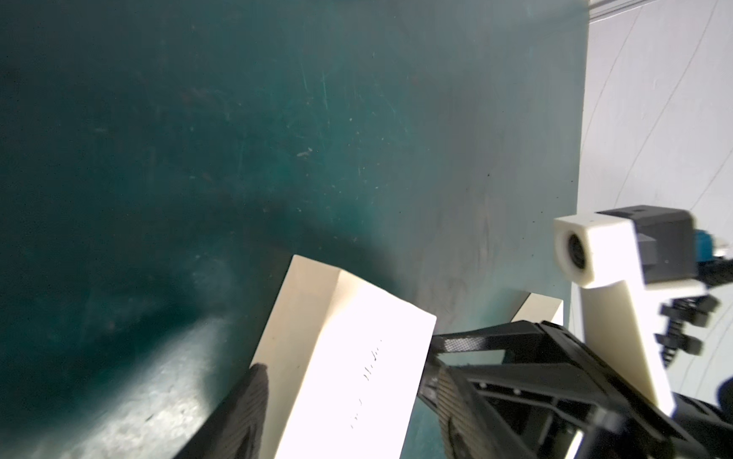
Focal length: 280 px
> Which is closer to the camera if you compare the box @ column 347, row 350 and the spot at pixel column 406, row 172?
The box @ column 347, row 350.
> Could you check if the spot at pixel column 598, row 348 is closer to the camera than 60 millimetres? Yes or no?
No.
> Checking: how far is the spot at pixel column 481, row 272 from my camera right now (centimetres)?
27.9 centimetres.
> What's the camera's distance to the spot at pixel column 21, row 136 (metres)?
0.070 metres.
